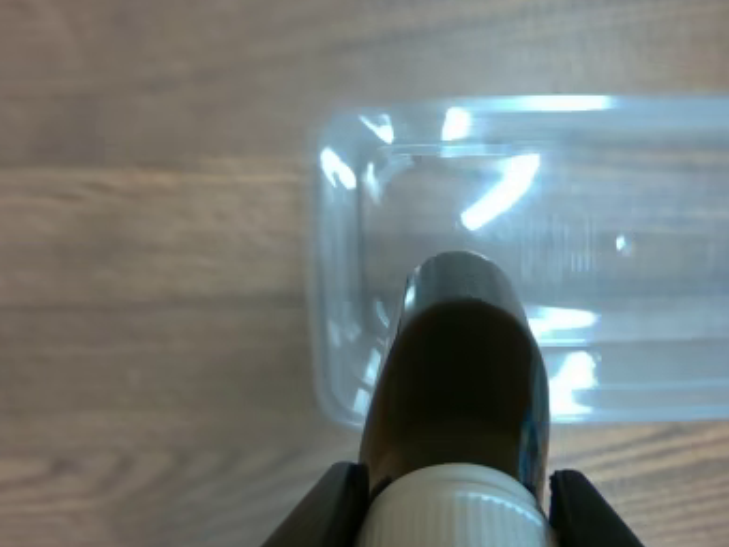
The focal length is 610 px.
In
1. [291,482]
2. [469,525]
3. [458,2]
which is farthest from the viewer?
[291,482]

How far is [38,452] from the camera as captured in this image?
37.0 centimetres

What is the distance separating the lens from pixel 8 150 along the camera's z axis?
352 mm

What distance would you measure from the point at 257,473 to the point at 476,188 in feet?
0.676

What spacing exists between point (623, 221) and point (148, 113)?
0.266m

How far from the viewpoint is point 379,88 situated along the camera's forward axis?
33.3 centimetres

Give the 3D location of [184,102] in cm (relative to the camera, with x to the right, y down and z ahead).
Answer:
(-9.4, -9.1, 34.2)

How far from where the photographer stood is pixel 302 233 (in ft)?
1.131

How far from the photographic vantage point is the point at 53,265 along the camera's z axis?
357 millimetres

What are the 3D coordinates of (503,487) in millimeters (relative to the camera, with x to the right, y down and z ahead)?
(19, 29, 79)

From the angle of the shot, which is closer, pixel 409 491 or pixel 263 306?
pixel 409 491

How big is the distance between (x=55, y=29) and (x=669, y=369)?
38.6cm

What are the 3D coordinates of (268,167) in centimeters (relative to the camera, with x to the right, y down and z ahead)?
(-5.0, -5.7, 34.2)

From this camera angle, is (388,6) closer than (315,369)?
Yes

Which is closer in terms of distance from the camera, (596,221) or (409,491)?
(409,491)

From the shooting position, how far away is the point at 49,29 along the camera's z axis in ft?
1.125

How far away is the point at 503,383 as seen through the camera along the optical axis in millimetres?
110

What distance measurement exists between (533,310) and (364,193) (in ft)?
0.379

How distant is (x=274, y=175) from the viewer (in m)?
0.342

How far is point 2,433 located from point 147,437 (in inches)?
3.11

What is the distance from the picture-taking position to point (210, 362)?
0.357m

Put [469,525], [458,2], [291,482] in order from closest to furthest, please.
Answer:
1. [469,525]
2. [458,2]
3. [291,482]

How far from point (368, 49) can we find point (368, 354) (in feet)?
0.550
